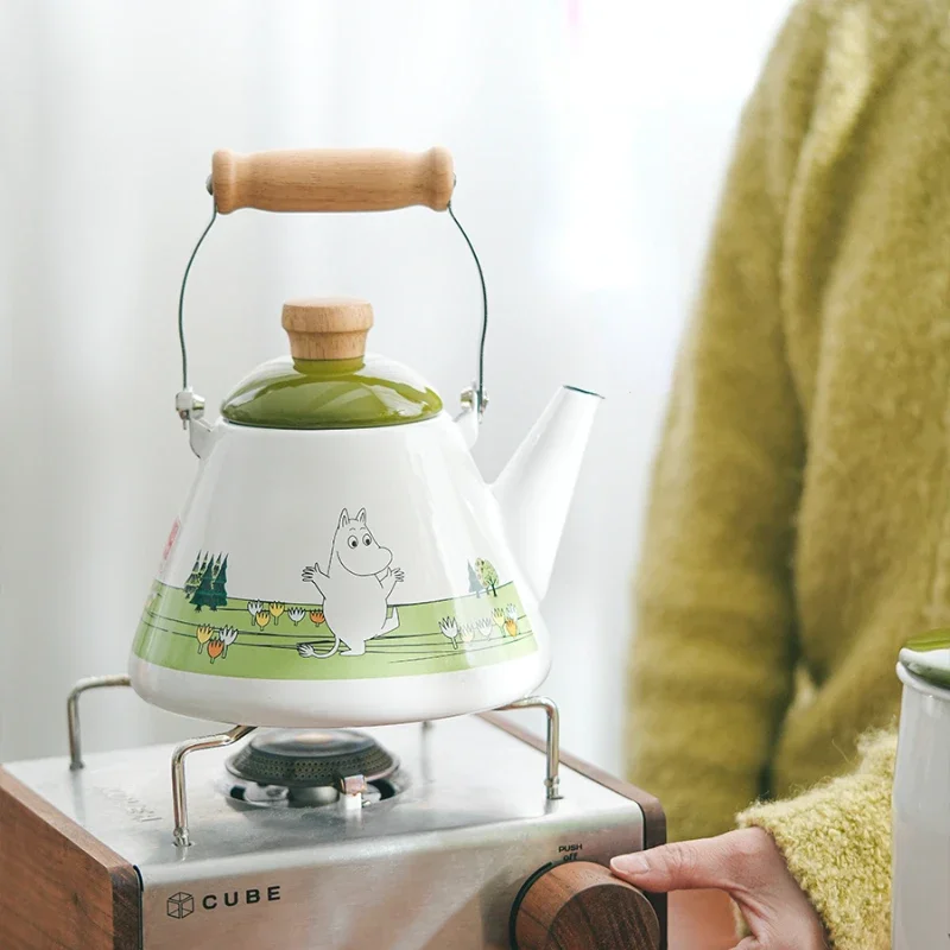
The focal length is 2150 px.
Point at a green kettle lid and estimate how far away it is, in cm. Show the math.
Position in the image: (330, 377)
Endpoints: (238, 384), (437, 393)
Size in pixels = √((437 − 238)² + (393 − 384)²) = 199 px
Physical size ≈ 8.7 cm
Distance from the camera = focal length × physical size / size in pixels = 2150 × 8.7 / 199 = 94.0 cm
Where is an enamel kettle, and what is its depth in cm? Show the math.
Position in the image: (353, 510)
Endpoints: (348, 723), (358, 153)
Size in pixels = √((358 − 348)² + (723 − 153)²) = 570 px
Physical size ≈ 24.2 cm
Distance from the camera = focal length × physical size / size in pixels = 2150 × 24.2 / 570 = 91.3 cm
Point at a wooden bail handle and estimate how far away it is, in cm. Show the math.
Position in the image: (331, 179)
Endpoints: (210, 182), (453, 177)
Size in pixels = √((453 − 210)² + (182 − 177)²) = 243 px
Physical size ≈ 10.6 cm
Distance from the camera = focal length × physical size / size in pixels = 2150 × 10.6 / 243 = 93.8 cm
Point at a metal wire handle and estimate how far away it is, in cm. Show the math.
Position in the image: (481, 341)
Endpoints: (179, 308), (486, 322)
Size in pixels = √((486 − 179)² + (322 − 308)²) = 307 px
Physical size ≈ 14.2 cm
Distance from the camera = focal length × physical size / size in pixels = 2150 × 14.2 / 307 = 99.4 cm
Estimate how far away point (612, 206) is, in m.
1.30
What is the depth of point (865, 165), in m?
1.22
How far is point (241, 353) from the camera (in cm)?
119.7
